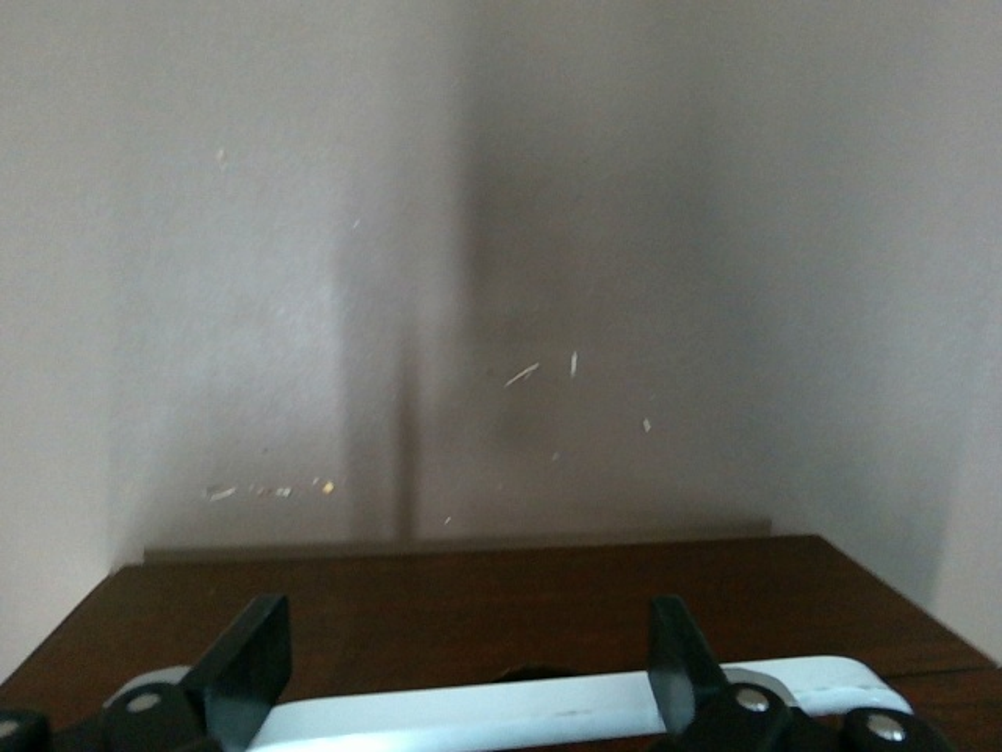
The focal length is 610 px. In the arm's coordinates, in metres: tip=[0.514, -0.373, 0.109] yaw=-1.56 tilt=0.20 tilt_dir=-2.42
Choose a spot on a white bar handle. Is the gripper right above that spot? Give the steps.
White bar handle: pixel (517, 713)
Going straight down, the gripper lands at: (467, 612)
Gap right in the image ~ 0.008 m
Gap up in the image ~ -0.004 m
Image right, in the arm's axes = (cos(yaw), sin(yaw)) = (cos(-1.56), sin(-1.56)) = (0.011, -1.000)
Image up, in the arm's axes = (-sin(yaw), cos(yaw)) = (1.000, 0.011)
Move = gap right * image right + gap up * image up = 0.008 * (0.011, -1.000) + (-0.004) * (1.000, 0.011) = (-0.004, -0.008) m
New position = tip + move = (0.514, -0.373) + (-0.004, -0.008) = (0.510, -0.381) m
Length of the move = sqrt((-0.004)**2 + (-0.008)**2) = 0.009 m
Lined up (within 0.02 m)? 0.009 < 0.02, so yes
